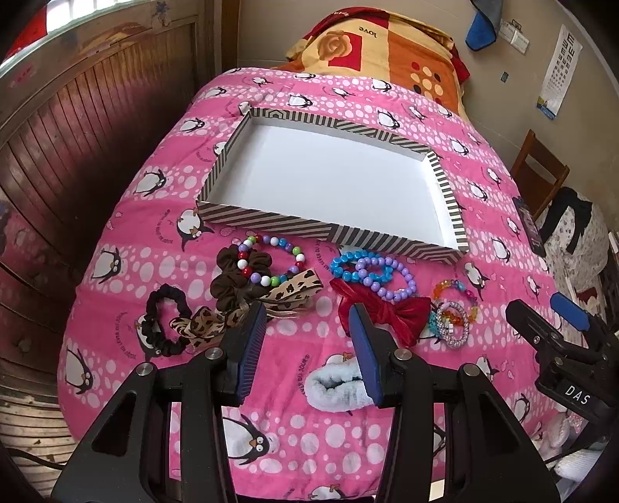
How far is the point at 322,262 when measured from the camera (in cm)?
25.6

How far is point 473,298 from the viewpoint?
0.857 feet

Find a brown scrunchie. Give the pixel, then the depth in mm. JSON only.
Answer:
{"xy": [228, 279], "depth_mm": 207}

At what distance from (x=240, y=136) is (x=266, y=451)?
15.52 inches

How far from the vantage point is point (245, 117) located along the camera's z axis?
1.061 ft

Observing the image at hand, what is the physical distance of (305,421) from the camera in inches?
6.82

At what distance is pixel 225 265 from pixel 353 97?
0.471m

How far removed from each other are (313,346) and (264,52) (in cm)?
92.5

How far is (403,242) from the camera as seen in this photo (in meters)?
0.246

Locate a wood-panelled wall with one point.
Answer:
(69, 154)

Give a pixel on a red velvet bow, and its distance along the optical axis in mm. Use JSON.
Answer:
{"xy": [390, 313], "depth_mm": 215}

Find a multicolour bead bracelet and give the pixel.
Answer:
[270, 257]

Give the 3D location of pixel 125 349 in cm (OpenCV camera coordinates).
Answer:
(-18.0, 9.5, 17.2)

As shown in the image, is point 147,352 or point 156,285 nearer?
point 147,352

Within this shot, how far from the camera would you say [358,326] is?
3.99 inches

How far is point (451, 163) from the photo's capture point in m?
0.417

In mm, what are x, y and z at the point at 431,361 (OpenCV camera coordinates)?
(136, 117, 214)

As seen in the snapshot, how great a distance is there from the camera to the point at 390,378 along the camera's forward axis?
68mm

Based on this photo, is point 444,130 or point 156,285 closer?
point 156,285

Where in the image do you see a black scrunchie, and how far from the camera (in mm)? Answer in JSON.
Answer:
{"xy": [164, 322], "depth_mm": 196}

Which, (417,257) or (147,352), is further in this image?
(417,257)

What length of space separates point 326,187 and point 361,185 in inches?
2.14

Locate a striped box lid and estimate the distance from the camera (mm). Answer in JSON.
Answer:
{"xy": [267, 222], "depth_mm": 244}
